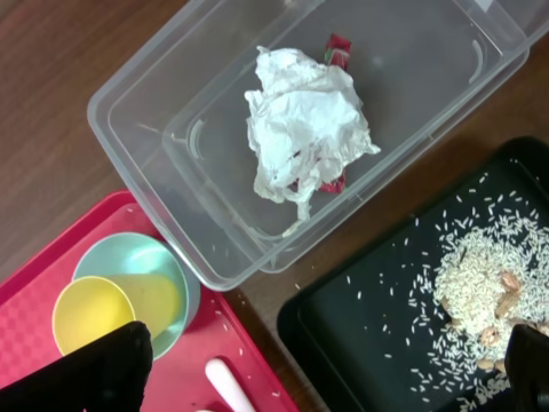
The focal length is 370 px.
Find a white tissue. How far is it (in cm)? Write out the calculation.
Pixel: (307, 121)
Edges: (257, 157), (347, 73)
Size in the image = √((347 − 257)² + (157 − 73)²) = 123 px
True size ≈ 10.4 cm
Depth = focal length × true size ÷ size in the image = 370 × 10.4 ÷ 123 = 31.3 cm
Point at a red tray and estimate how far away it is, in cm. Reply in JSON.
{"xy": [9, 343], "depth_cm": 40.2}
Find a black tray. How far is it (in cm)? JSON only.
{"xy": [337, 342], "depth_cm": 34.9}
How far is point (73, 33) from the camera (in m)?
0.408
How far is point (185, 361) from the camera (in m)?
0.371
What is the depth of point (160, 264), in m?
0.342
